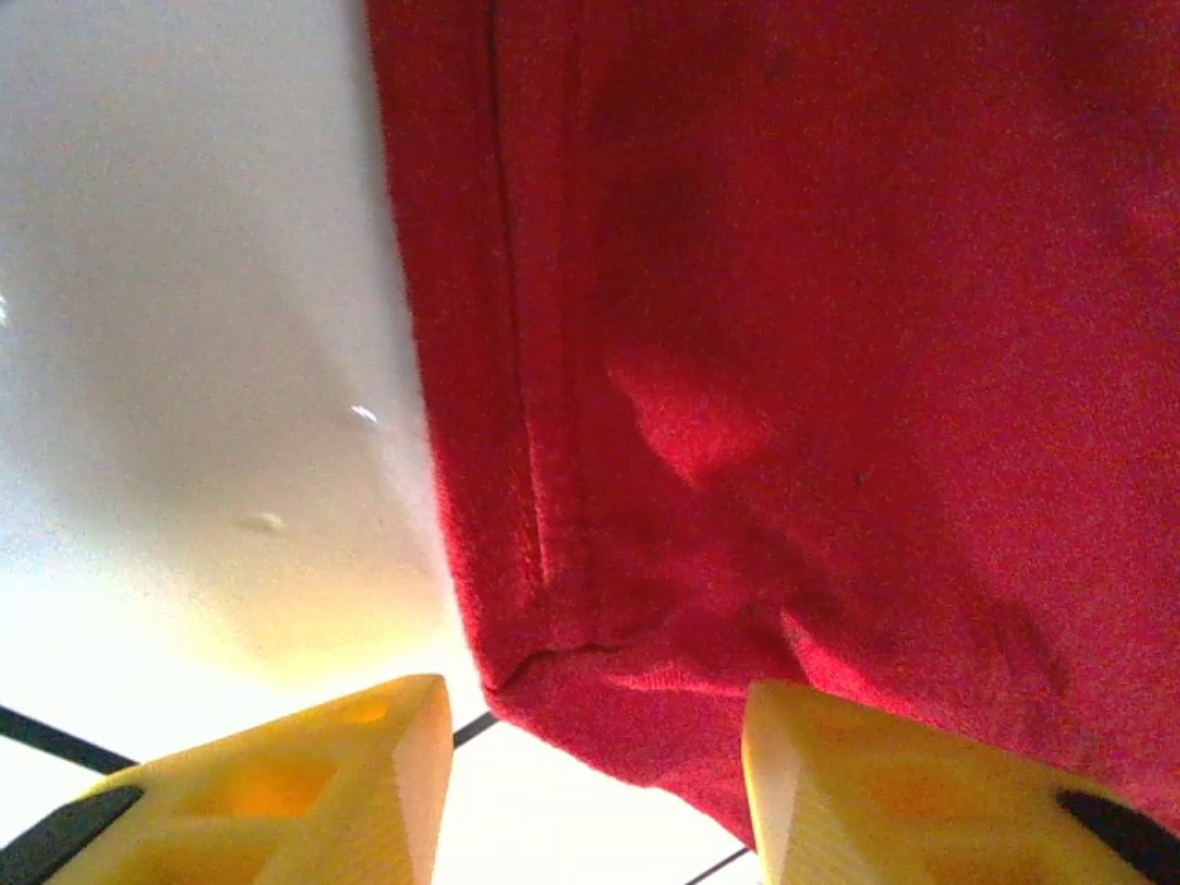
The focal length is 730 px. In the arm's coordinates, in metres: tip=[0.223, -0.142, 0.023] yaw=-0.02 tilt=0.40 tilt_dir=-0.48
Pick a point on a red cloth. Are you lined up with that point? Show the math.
Red cloth: pixel (797, 290)
Going straight down, the gripper lands at: (564, 638)
Error right in the picture ≈ 0.031 m
Error up in the picture ≈ 0.047 m
Picture right, in the arm's axes = (cos(yaw), sin(yaw)) = (cos(-0.02), sin(-0.02)) = (1.000, -0.020)
Picture up, in the arm's axes = (-sin(yaw), cos(yaw)) = (0.020, 1.000)
Move = error right × picture right + error up × picture up = 0.031 × (1.000, -0.020) + 0.047 × (0.020, 1.000) = (0.032, 0.046) m
New position = tip + move = (0.223, -0.142) + (0.032, 0.046) = (0.255, -0.096) m
Distance to move = √(0.032² + 0.046²) = 0.056 m
Lined up (within 0.02 m)? 0.056 ≥ 0.02, so no
